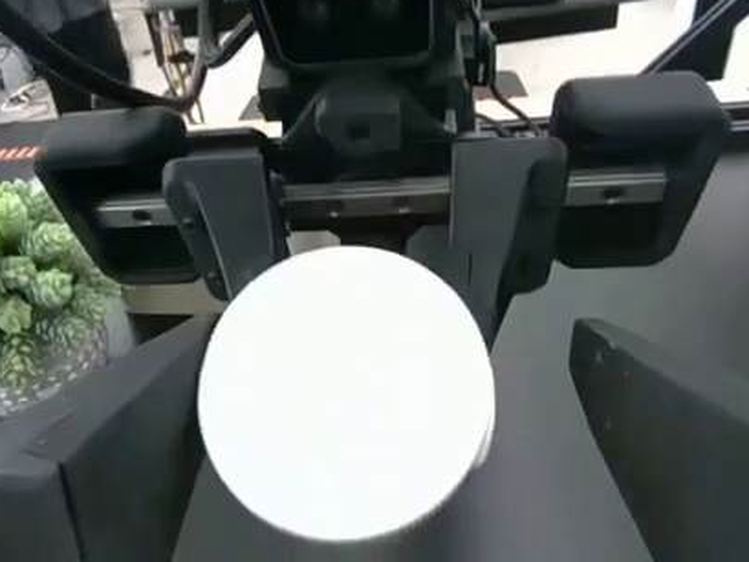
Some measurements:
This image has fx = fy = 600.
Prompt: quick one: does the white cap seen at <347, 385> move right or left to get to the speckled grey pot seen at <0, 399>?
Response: left

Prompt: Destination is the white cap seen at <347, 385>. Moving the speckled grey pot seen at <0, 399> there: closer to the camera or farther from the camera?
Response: closer

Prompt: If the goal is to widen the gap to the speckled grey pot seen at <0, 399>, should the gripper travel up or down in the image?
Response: up

